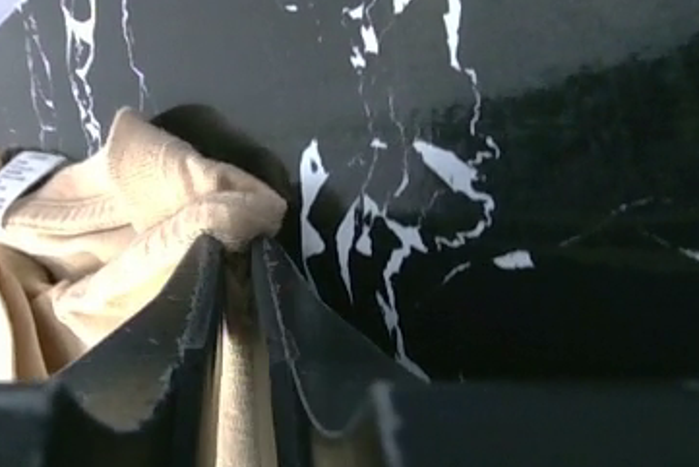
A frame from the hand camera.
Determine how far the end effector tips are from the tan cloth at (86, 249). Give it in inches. About 2.7 inches
